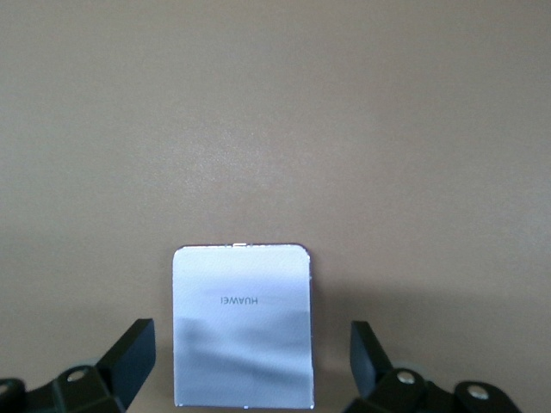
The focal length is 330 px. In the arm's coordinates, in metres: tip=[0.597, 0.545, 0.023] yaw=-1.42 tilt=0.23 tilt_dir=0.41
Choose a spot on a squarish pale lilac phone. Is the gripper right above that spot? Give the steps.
Squarish pale lilac phone: pixel (242, 325)
Going straight down, the gripper lands at: (258, 323)
Gap right in the picture ≈ -0.009 m
Gap up in the picture ≈ -0.001 m
Picture right, in the arm's axes = (cos(yaw), sin(yaw)) = (cos(-1.42), sin(-1.42)) = (0.150, -0.989)
Picture up, in the arm's axes = (-sin(yaw), cos(yaw)) = (0.989, 0.150)
Move = gap right × picture right + gap up × picture up = -0.009 × (0.150, -0.989) + (-0.001) × (0.989, 0.150) = (-0.002, 0.009) m
Target = tip + move = (0.597, 0.545) + (-0.002, 0.009) = (0.595, 0.554) m
Length of the move = √((-0.002)² + 0.009²) = 0.009 m
Lined up (within 0.02 m)? 0.009 < 0.02, so yes
